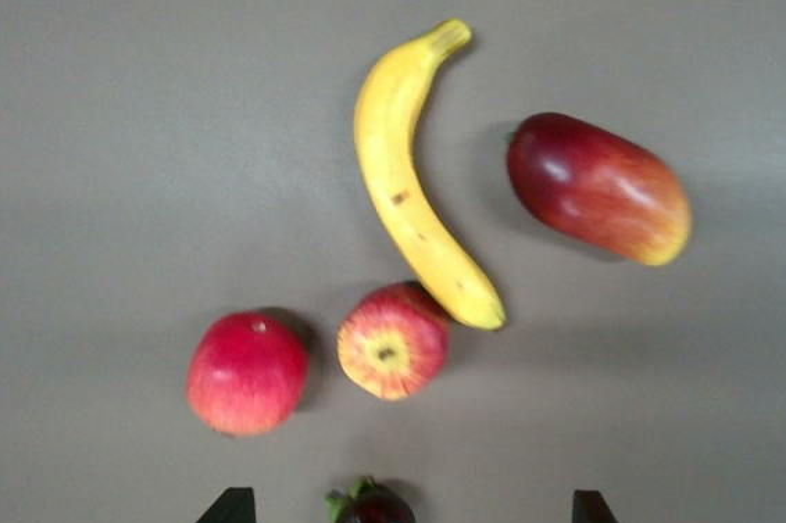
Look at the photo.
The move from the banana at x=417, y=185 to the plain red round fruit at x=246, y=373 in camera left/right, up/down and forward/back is 10.4 cm to the left, 11.6 cm down and 0.4 cm back.
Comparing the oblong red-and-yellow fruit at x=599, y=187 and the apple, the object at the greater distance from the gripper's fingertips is the oblong red-and-yellow fruit.
